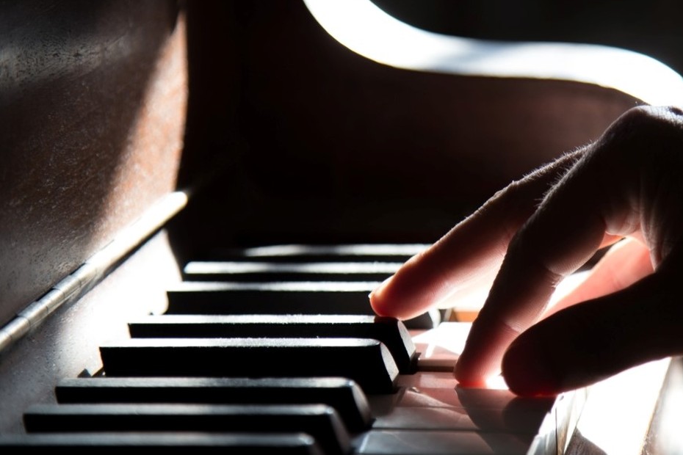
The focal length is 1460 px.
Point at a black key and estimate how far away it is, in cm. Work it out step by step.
Location: (222, 394)
Edge pixels: (56, 388), (366, 400)
Size in the image = √((366 − 56)² + (400 − 388)²) = 310 px
Actual size ≈ 9.2 cm
Depth = focal length × actual size / size in the image = 1460 × 9.2 / 310 = 43.3 cm
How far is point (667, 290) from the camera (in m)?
0.44
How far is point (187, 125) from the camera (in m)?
0.58
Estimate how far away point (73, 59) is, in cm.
48.9
